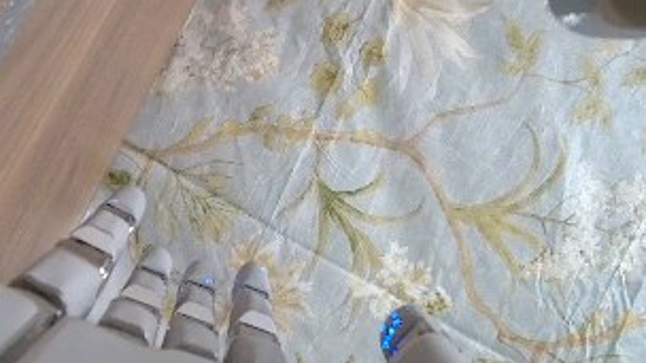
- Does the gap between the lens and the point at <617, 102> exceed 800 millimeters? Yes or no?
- No.
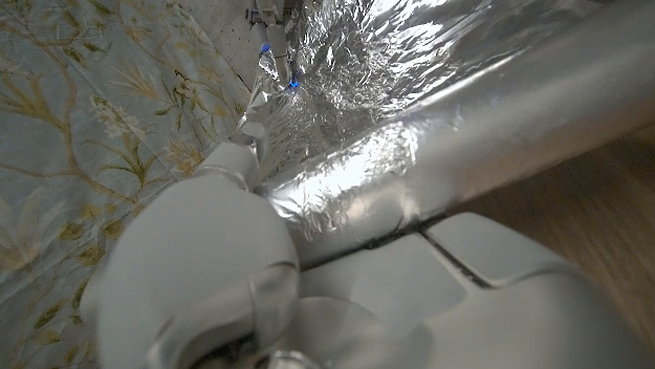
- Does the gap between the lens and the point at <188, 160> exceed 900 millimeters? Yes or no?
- No.
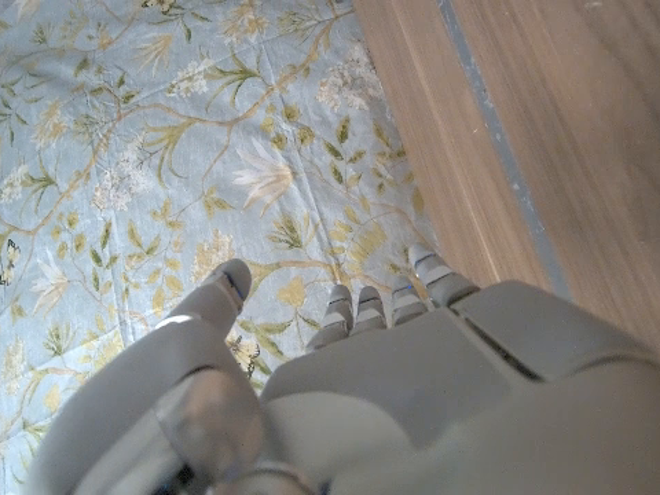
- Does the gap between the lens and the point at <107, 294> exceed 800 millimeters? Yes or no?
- No.
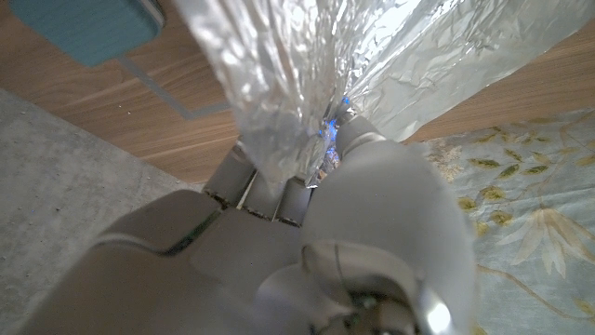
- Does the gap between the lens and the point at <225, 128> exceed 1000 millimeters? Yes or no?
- No.
